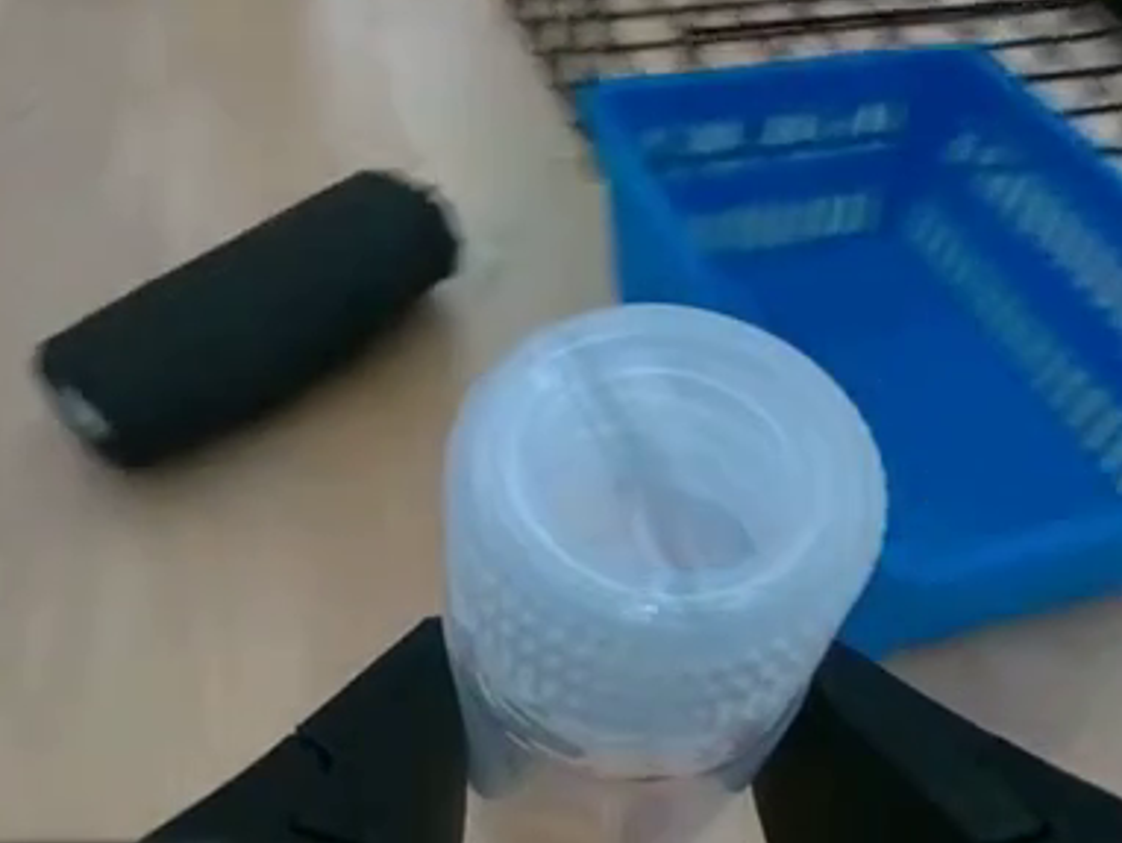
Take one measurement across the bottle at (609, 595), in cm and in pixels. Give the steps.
Actual size ≈ 2.9 cm
Opposite edges: (448, 593), (853, 600)
Apparent size = √((853 − 448)² + (600 − 593)²) = 405 px
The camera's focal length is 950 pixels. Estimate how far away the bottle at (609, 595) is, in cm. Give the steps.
Distance = focal length × actual size / apparent size = 950 × 2.9 / 405 = 6.8 cm
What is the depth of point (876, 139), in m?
0.261
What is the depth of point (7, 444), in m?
0.234
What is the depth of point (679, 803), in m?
0.082
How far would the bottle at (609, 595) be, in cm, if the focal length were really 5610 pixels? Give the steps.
Distance = focal length × actual size / apparent size = 5610 × 2.9 / 405 = 40.2 cm
